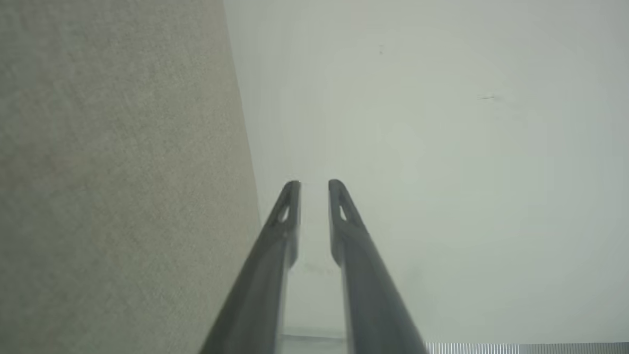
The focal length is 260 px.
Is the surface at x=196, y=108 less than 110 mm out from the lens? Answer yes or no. No
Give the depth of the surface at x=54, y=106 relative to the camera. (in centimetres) That's 11.9 cm.
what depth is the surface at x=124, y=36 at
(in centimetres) It's 15.4 cm away.
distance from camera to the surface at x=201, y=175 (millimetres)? Estimated at 250 mm.
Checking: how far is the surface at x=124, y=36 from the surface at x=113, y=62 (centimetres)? Roughly 2.0 cm.
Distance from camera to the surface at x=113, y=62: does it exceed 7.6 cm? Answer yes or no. Yes
